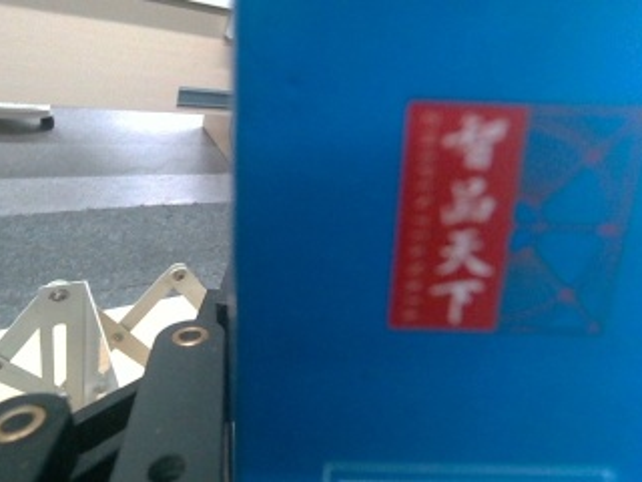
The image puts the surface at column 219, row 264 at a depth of 1.45 m.
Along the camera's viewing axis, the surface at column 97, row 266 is 1.25 m out.
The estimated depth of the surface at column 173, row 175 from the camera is 1.75 m.
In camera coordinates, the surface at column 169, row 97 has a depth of 1.40 m.
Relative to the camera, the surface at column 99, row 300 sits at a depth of 1.16 m.
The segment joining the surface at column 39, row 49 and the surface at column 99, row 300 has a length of 0.70 m.
